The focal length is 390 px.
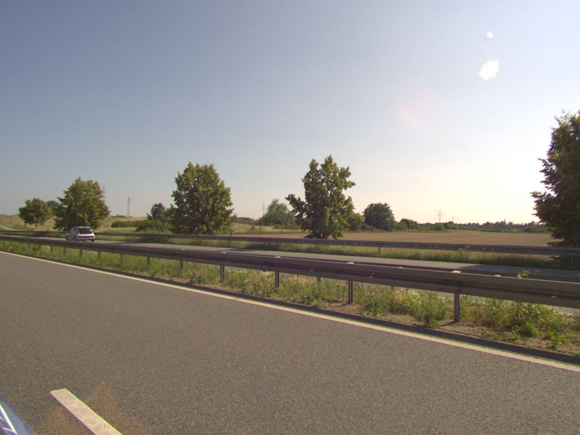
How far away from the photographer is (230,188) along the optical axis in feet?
122

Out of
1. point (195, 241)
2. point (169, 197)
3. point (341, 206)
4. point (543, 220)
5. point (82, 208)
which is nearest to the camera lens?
point (543, 220)

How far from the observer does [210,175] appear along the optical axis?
36562 mm

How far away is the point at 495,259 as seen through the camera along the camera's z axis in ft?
49.2

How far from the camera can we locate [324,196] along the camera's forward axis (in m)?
27.6

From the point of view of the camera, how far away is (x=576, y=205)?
15.1m

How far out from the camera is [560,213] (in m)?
15.2

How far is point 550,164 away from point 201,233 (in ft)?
90.9

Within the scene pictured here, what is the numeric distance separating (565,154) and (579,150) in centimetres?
75

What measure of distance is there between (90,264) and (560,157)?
18662mm

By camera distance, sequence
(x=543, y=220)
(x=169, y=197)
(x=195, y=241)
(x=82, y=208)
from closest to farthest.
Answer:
1. (x=543, y=220)
2. (x=195, y=241)
3. (x=169, y=197)
4. (x=82, y=208)

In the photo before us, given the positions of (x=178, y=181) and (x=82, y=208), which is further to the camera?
(x=82, y=208)

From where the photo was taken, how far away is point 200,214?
37.0 metres

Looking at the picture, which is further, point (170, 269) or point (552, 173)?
point (552, 173)

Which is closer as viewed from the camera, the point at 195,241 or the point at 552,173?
the point at 552,173

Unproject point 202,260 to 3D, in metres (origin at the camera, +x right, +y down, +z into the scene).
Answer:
(-2.22, 1.05, 9.86)

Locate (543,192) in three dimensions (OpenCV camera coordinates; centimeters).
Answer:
(1163, -112, 1723)

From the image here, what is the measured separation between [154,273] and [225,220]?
988 inches

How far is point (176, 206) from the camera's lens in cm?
3722

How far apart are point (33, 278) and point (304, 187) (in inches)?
694

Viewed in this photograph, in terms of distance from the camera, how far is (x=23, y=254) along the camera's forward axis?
64.7ft

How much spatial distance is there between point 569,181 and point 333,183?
14.2 metres

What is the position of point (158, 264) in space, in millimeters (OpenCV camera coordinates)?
(-4126, 1454, 12294)
